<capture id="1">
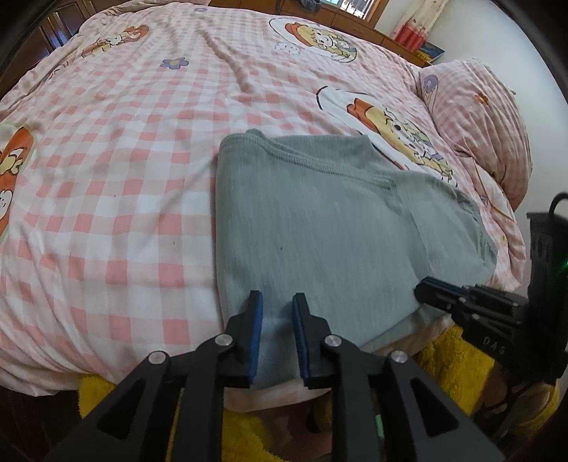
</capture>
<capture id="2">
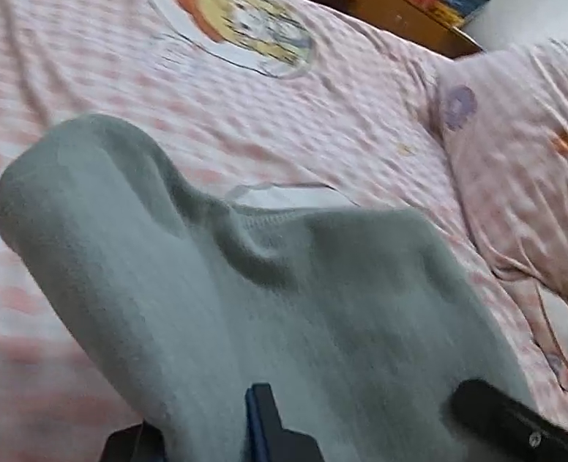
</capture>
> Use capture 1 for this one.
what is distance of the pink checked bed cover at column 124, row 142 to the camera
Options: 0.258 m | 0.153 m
0.153 m
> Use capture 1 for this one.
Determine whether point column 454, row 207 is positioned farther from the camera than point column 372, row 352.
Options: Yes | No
Yes
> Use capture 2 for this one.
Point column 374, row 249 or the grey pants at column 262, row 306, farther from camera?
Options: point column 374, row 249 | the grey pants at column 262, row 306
point column 374, row 249
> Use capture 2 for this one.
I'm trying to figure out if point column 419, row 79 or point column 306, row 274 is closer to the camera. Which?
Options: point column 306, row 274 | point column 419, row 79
point column 306, row 274
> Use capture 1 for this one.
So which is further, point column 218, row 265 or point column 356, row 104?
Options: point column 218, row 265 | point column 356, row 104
point column 356, row 104
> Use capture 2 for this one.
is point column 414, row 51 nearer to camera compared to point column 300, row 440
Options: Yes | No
No
